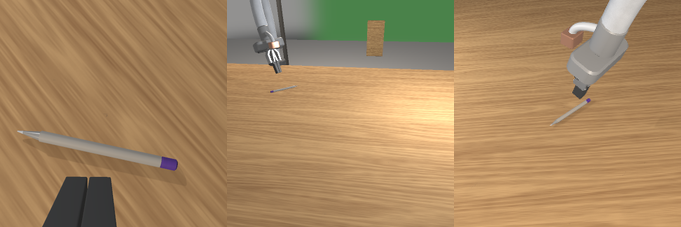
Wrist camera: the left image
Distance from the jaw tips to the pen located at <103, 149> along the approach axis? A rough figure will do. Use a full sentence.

The fingertips would draw even with the pen located at <103, 149> after a forward move of 0.06 metres.

